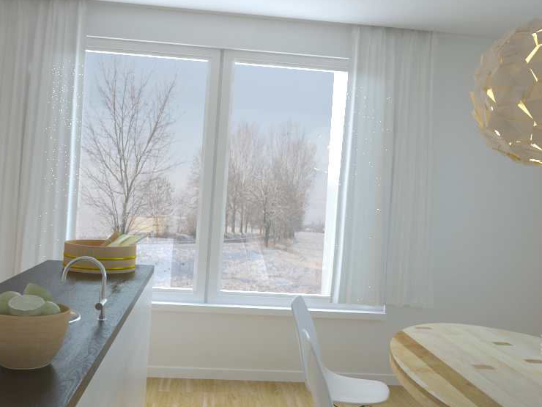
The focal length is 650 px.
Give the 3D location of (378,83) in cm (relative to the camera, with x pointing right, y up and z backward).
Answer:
(81, 90, -485)

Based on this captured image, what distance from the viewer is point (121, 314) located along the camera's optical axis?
2.37 metres

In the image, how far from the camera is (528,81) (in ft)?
7.94

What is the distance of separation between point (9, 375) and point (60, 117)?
3.30m

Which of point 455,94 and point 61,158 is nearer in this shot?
point 61,158

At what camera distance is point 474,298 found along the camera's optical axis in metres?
5.05

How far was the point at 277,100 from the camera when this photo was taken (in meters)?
4.95

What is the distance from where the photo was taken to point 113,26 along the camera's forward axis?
4.72 metres

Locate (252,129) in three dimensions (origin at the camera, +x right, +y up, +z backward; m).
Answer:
(-0.14, 0.57, -4.93)

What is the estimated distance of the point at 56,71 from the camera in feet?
15.1

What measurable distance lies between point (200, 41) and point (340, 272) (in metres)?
2.01

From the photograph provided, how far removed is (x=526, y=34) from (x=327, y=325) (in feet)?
9.72

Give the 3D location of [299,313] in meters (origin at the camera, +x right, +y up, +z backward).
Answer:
(0.14, -0.56, -3.33)

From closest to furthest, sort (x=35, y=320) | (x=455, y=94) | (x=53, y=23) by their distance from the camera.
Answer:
1. (x=35, y=320)
2. (x=53, y=23)
3. (x=455, y=94)

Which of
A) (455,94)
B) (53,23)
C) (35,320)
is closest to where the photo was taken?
(35,320)

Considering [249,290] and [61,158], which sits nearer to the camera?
[61,158]

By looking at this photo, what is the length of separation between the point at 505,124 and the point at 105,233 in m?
3.21

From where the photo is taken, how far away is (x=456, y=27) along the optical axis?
15.4 feet

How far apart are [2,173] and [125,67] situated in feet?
3.82

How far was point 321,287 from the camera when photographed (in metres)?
5.03

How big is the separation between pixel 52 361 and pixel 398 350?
69.9 inches

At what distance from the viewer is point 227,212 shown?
4937mm

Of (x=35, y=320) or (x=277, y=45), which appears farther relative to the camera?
(x=277, y=45)
